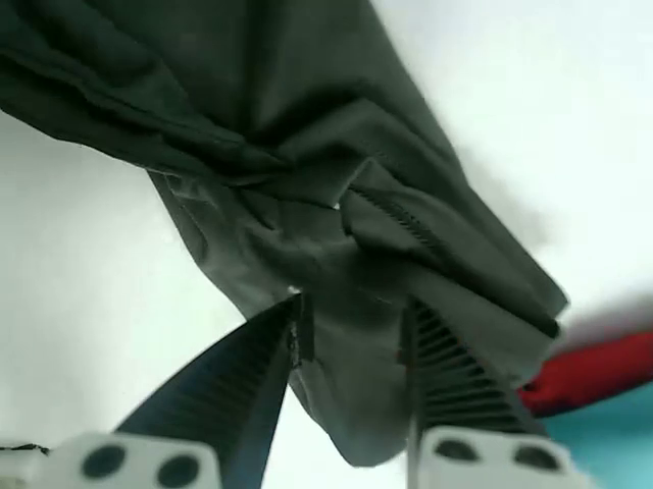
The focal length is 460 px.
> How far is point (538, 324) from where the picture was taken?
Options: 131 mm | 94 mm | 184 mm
184 mm
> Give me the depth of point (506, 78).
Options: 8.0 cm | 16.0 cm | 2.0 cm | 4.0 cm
16.0 cm
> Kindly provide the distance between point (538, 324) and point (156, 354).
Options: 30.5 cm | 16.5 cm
16.5 cm
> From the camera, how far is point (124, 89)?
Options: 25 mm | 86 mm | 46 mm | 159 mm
159 mm
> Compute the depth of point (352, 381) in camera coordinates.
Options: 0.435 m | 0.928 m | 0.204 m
0.204 m
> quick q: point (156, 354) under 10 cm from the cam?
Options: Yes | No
No
